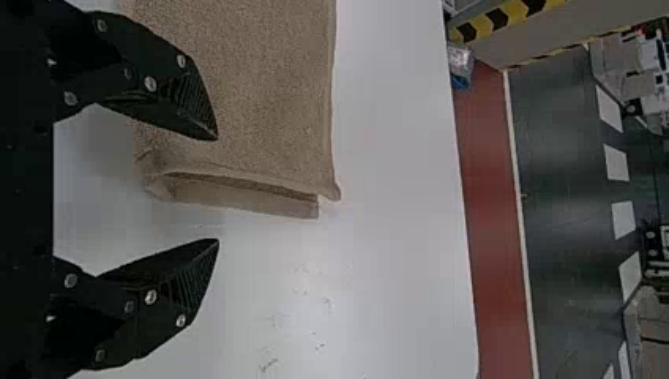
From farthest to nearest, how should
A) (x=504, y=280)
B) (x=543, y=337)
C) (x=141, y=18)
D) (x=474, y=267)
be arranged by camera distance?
(x=543, y=337)
(x=504, y=280)
(x=474, y=267)
(x=141, y=18)

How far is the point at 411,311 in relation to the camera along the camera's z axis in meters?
0.38

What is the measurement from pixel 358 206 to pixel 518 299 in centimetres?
270.1

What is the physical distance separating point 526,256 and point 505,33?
1.70 m

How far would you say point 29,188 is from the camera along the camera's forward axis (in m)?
0.10

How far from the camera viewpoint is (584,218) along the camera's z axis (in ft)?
13.33

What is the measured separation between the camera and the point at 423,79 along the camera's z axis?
0.44 metres

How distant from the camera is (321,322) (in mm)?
295

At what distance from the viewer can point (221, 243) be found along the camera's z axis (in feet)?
0.80

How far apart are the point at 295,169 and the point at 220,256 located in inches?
3.45

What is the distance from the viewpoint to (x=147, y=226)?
0.21 m

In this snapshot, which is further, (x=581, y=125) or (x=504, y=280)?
(x=581, y=125)

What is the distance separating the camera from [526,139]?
3016mm

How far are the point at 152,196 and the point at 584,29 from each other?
2685 mm

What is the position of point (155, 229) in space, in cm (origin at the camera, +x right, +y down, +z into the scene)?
(-11.7, 2.6, 21.6)

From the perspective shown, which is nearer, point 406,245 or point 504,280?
point 406,245

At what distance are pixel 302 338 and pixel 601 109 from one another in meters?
6.82

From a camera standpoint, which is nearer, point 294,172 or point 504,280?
point 294,172

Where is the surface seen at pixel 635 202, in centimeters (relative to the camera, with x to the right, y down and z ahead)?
(569.6, 28.7, 654.2)

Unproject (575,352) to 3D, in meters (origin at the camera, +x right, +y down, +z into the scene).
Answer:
(2.271, 1.590, 3.272)

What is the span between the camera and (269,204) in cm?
27.3

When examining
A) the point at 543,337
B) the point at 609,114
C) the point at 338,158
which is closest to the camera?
the point at 338,158

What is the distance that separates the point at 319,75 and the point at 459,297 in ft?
1.09
